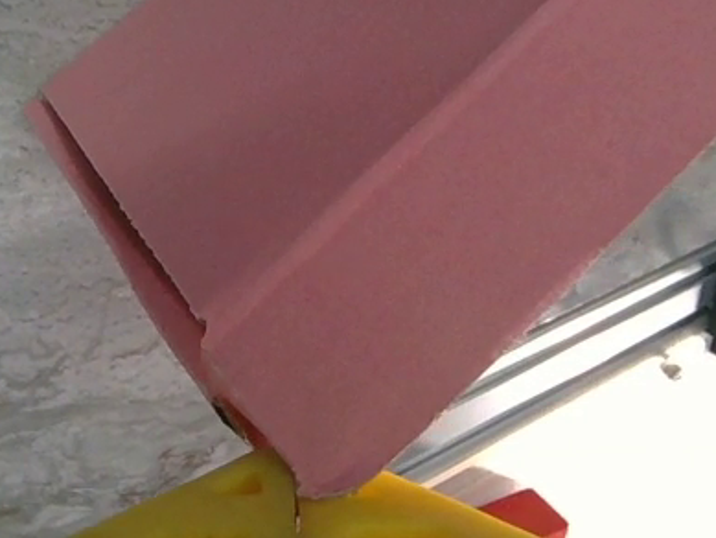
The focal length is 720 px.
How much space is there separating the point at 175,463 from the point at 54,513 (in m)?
0.046

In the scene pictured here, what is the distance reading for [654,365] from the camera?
0.436 m

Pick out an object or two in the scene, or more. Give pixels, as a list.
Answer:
- box (459, 107)

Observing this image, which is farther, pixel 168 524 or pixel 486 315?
pixel 486 315

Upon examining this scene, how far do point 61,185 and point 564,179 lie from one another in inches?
5.99

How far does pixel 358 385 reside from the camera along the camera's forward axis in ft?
0.283

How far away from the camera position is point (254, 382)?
8.4cm

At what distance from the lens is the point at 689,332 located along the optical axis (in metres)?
0.444

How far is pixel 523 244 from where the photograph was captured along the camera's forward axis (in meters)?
0.097

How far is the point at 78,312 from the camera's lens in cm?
22.2

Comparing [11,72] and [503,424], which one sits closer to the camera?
[11,72]

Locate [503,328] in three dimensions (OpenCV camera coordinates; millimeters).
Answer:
(18, 7, 94)

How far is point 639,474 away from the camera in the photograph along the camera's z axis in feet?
1.614

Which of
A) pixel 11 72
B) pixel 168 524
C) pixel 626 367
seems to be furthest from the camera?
pixel 626 367

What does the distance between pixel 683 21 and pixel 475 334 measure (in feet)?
0.183

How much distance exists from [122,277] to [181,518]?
16.5 centimetres

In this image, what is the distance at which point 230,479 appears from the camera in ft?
0.266

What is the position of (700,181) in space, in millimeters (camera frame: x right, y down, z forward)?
(170, -44, 377)
